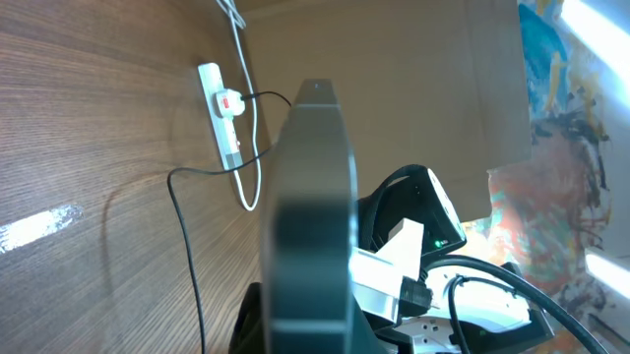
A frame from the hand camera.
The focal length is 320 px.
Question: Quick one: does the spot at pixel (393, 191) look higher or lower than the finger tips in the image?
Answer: higher

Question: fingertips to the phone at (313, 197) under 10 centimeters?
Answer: yes

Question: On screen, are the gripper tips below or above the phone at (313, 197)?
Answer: below

